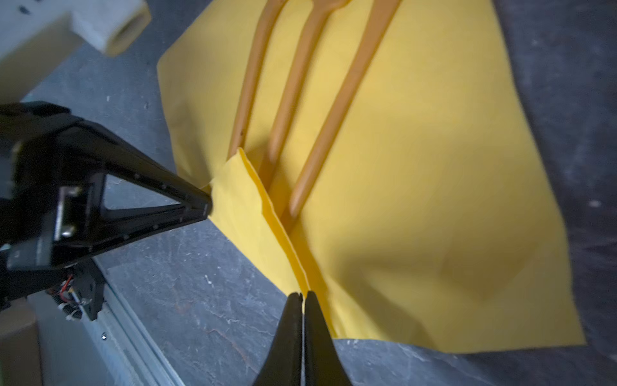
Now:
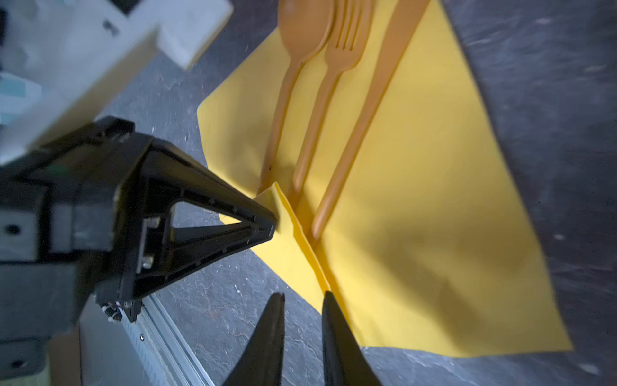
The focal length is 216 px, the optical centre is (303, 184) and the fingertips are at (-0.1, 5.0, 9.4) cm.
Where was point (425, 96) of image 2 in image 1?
[433, 38]
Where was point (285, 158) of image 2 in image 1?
[262, 119]
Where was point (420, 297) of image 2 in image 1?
[416, 283]
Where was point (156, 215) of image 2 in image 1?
[74, 183]
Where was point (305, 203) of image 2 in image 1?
[282, 174]
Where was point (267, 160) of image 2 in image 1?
[238, 123]
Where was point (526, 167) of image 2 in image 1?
[557, 118]
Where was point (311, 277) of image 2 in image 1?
[284, 263]
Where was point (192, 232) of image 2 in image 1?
[127, 211]
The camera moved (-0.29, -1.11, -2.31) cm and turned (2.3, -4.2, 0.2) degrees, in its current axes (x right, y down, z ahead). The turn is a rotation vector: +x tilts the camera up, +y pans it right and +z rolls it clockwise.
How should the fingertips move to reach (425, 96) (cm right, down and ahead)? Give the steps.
Match in image 1: (433, 38)
Lens distortion: small
Without the rotation = (433, 38) rotated by (-2.3, 4.2, -0.2) degrees = (451, 43)
Shift in y = 43 − 96 = -53 px
Pixels from centre = 43 − 184 = -141 px
Depth = (focal length × move down − pixels from centre × move ahead) ÷ shift = (216 × (-1.11) − (-141) × (-2.31)) ÷ (-53) = (-239.76 − 325.71) ÷ (-53) = -565.47 ÷ (-53) = 10.7 cm
Right of the camera ≈ 6.1 cm
Down from the camera ≈ -4.1 cm
From the fingertips = (right, down, depth) − fingertips = (6.1, -4.1, 10.7) − (-0.1, 5.0, 9.4) = (6.2, -9.1, 1.3) cm
If I closed now, would that point be between the fingertips? no
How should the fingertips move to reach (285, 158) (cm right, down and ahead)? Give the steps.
Match in image 1: (262, 119)
Lens distortion: small, but non-square pixels can throw off triangulation
Depth ≈ 15.3 cm
Right of the camera = (x − centre x) × depth ÷ focal length = (285 − 303) × 15.3 ÷ 216 = -1.3 cm
Down from the camera = (y − centre y) × depth ÷ focal length = (158 − 184) × 15.3 ÷ 216 = -1.8 cm
From the fingertips = (right, down, depth) − fingertips = (-1.3, -1.8, 15.3) − (-0.1, 5.0, 9.4) = (-1.2, -6.8, 5.9) cm
If I closed now, would that point be between the fingertips? no
